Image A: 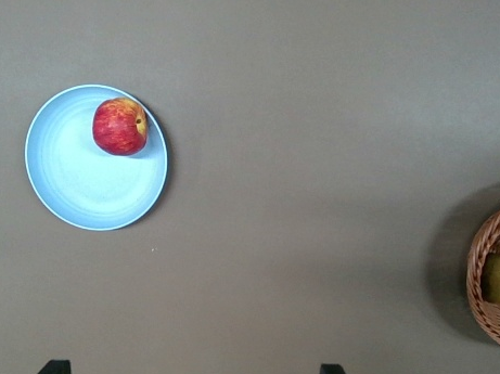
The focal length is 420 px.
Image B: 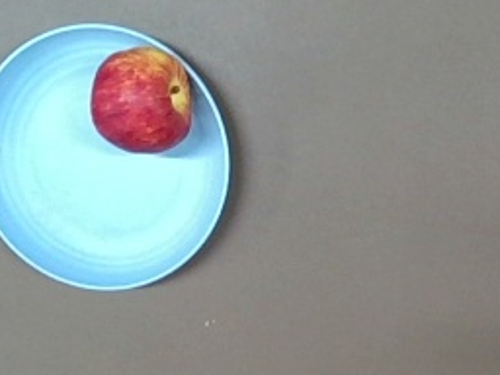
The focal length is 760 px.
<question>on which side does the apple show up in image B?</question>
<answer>Left</answer>
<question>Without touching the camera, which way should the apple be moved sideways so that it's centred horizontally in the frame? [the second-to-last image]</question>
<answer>Right</answer>
